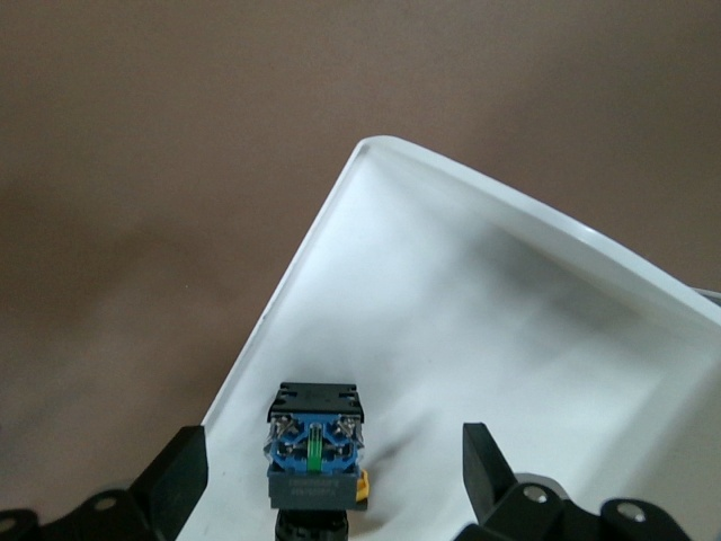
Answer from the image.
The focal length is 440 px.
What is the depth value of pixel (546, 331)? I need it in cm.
About 19.9 centimetres.
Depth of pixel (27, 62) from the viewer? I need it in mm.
Approximately 349 millimetres.
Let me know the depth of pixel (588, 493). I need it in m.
Close to 0.205 metres.
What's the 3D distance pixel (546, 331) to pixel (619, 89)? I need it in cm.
About 30.1 centimetres, straight-line.
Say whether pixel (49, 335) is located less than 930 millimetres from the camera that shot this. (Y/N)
Y
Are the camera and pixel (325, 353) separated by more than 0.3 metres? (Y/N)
N
